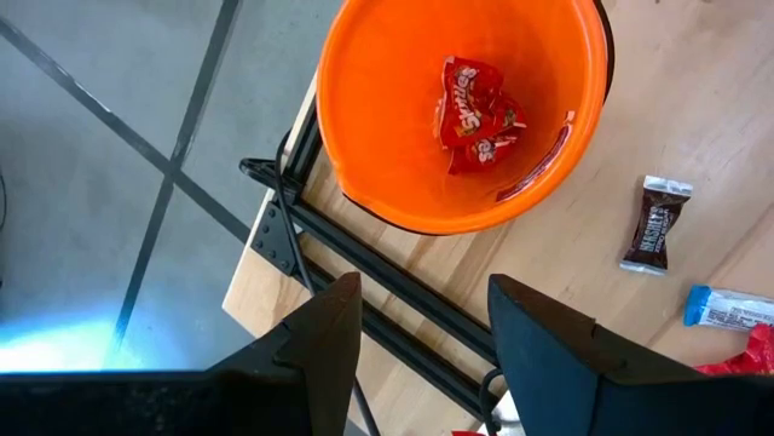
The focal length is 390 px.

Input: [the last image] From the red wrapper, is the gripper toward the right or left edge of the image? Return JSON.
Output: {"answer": "left"}
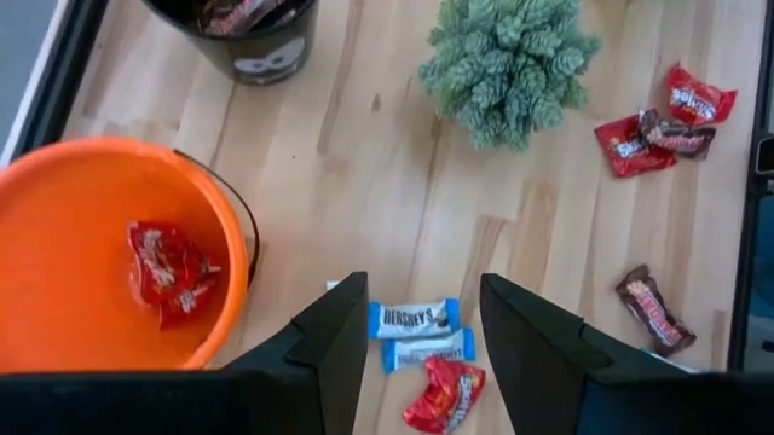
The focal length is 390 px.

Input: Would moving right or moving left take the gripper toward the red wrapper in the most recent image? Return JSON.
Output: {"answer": "right"}
